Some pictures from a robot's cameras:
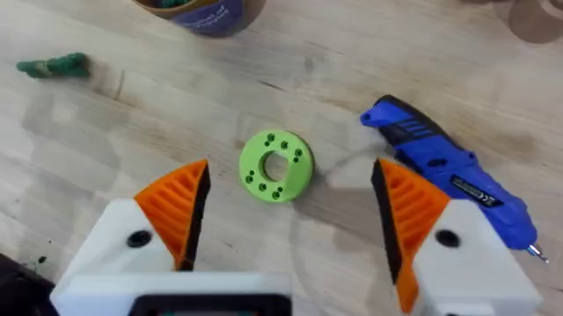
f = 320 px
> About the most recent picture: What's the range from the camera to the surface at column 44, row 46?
approx. 49.2 centimeters
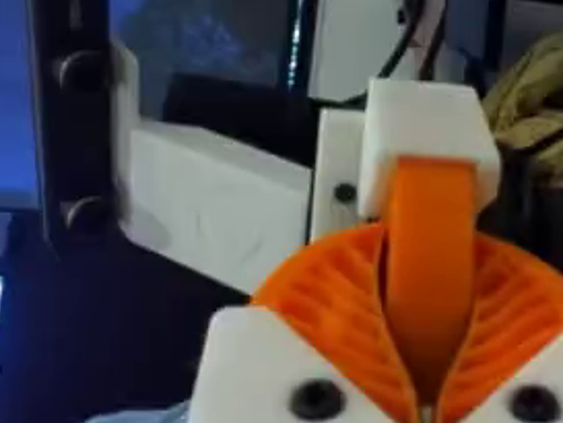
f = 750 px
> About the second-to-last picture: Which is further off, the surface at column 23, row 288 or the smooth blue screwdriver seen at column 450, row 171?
the surface at column 23, row 288
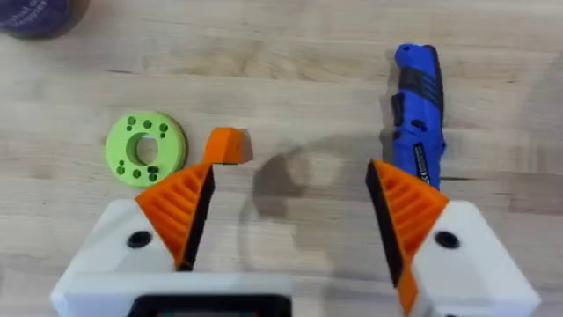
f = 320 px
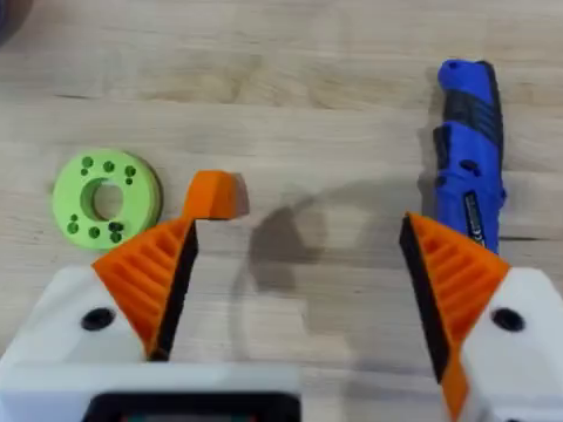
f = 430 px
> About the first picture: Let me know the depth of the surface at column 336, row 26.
approx. 39.1 centimeters
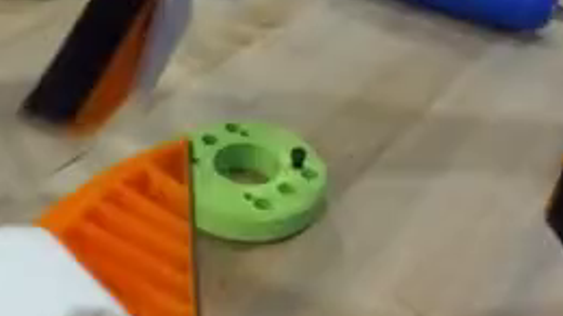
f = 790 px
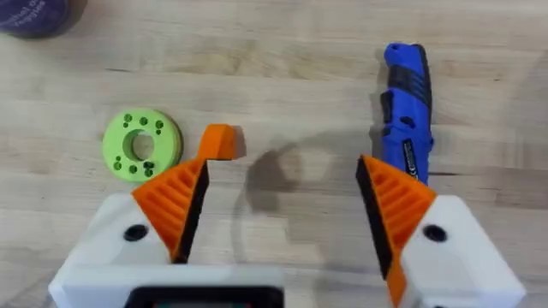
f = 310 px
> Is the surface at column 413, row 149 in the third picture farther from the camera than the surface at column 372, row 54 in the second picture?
no
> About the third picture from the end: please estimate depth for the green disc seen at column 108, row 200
approx. 38.9 centimeters
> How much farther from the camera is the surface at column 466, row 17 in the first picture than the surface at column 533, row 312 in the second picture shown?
20.2 centimeters
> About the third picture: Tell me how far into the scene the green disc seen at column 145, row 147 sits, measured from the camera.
approx. 38.4 centimeters
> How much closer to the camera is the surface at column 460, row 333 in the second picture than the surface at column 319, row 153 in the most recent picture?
21.4 centimeters
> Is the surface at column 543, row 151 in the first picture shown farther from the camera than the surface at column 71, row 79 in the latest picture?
no
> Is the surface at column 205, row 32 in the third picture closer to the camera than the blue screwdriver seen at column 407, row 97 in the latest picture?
no
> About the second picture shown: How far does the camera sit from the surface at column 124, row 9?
approx. 240.7 centimeters
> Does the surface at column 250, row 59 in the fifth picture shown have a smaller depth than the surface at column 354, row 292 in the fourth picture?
no
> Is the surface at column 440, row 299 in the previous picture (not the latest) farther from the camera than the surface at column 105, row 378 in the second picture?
no
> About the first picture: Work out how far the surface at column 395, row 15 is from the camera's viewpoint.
approx. 37.6 centimeters
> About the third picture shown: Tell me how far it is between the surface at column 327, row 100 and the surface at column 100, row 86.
approx. 27.6 centimeters
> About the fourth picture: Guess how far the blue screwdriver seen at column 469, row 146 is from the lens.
approx. 33.2 centimeters
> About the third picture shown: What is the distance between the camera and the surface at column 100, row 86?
approx. 39.2 centimeters
